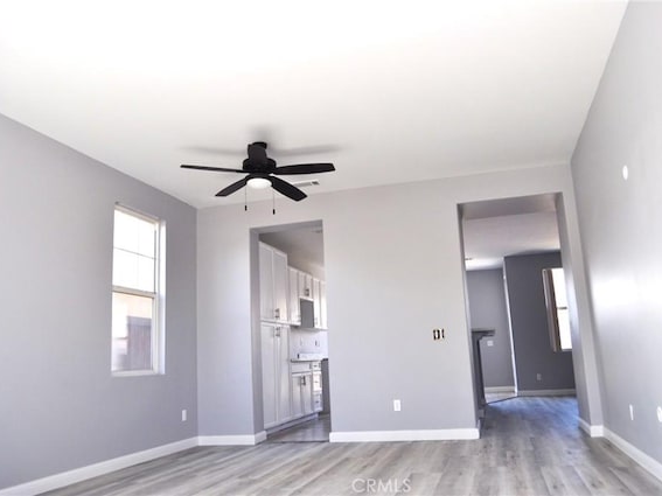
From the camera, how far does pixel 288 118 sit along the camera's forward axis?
4.29m

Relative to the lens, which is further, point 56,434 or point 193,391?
point 193,391

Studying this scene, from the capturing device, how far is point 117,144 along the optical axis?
4653 millimetres

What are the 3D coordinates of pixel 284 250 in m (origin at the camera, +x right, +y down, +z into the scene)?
(-0.67, 0.03, 8.11)

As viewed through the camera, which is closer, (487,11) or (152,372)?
(487,11)

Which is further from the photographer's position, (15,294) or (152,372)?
(152,372)

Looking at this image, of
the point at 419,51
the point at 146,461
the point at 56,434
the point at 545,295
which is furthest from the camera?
the point at 545,295

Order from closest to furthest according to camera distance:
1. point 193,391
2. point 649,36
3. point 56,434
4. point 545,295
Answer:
point 649,36, point 56,434, point 193,391, point 545,295

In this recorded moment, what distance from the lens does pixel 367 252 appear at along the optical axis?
232 inches

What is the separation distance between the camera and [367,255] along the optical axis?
232 inches

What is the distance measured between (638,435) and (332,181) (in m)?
3.51

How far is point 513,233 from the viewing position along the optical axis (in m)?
8.78

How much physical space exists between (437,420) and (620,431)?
1680 millimetres

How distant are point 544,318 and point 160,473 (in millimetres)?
7972

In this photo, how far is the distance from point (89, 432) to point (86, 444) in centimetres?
9

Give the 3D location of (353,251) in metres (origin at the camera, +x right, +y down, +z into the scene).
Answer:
(0.24, 0.04, 5.94)

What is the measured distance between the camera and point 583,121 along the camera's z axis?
449 centimetres

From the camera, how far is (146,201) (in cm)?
561

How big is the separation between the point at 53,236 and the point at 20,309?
0.65 m

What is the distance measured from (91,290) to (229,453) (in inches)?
78.2

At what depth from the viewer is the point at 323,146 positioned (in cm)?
487

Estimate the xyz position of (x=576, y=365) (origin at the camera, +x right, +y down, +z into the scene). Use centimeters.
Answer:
(244, 117, 551)

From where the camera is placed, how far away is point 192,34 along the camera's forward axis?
3.16m
